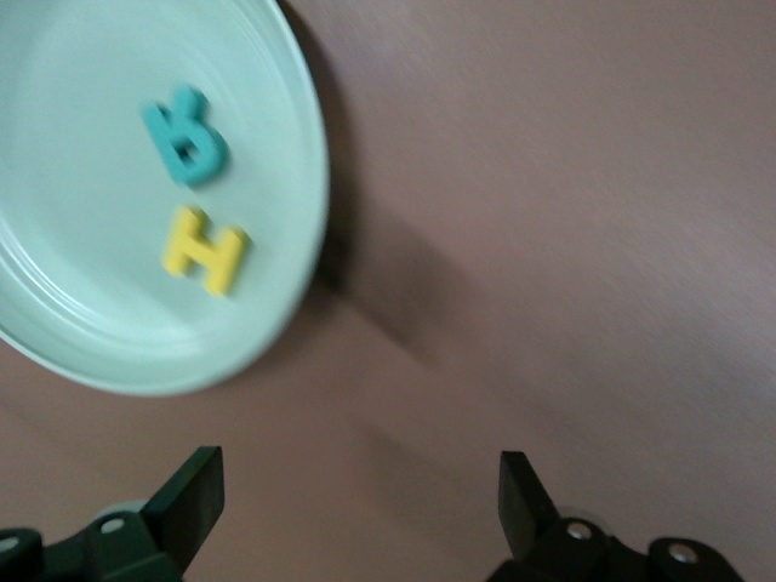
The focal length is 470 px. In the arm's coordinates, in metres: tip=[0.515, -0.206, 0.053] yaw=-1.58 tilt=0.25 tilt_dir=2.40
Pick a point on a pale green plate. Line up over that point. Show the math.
Pale green plate: at (297, 182)
Where the gripper would land: (390, 395)
Gap right in the image ~ -0.034 m
Gap up in the image ~ 0.098 m
Image right, in the arm's axes = (cos(yaw), sin(yaw)) = (cos(-1.58), sin(-1.58)) = (-0.009, -1.000)
Image up, in the arm's axes = (-sin(yaw), cos(yaw)) = (1.000, -0.009)
Move = gap right * image right + gap up * image up = -0.034 * (-0.009, -1.000) + 0.098 * (1.000, -0.009) = (0.098, 0.033) m
New position = tip + move = (0.515, -0.206) + (0.098, 0.033) = (0.613, -0.173) m
Distance to move = sqrt(0.098**2 + 0.033**2) = 0.103 m
Already lined up (within 0.02 m)? 0.103 >= 0.02, so no
